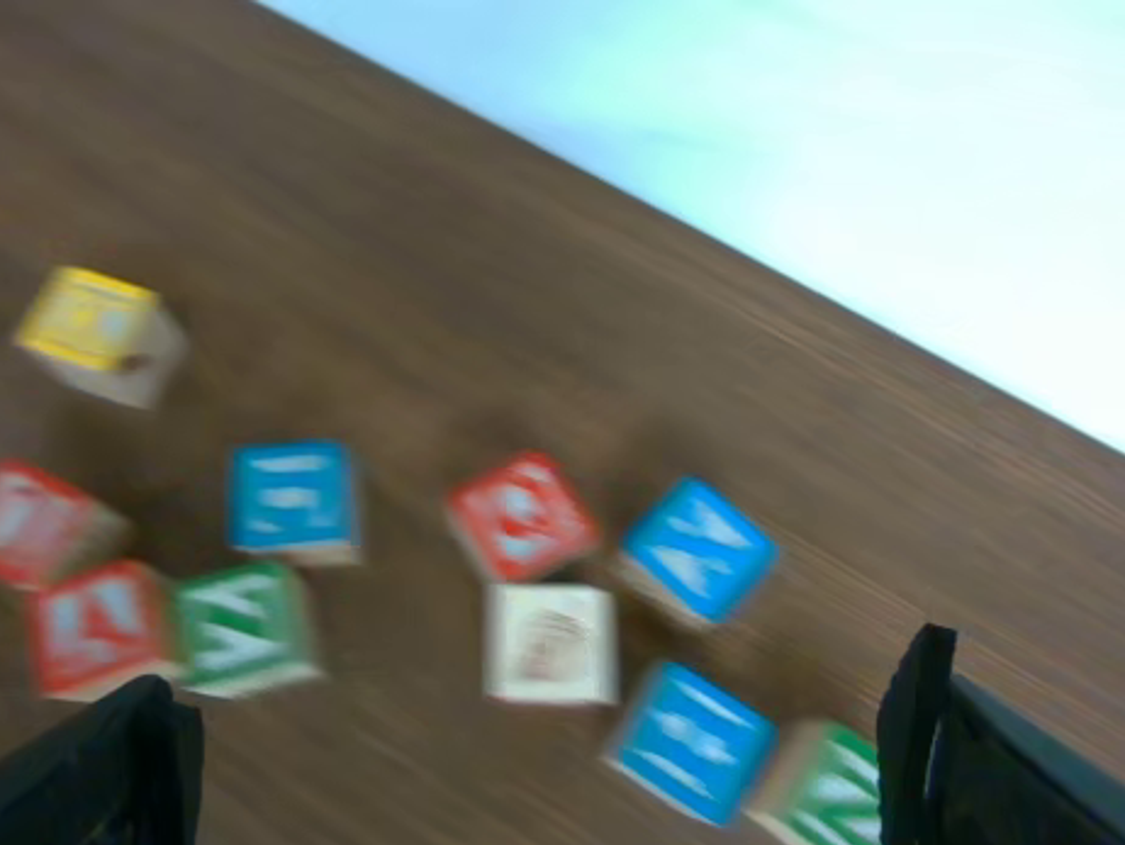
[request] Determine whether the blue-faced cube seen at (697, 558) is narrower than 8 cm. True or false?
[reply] True
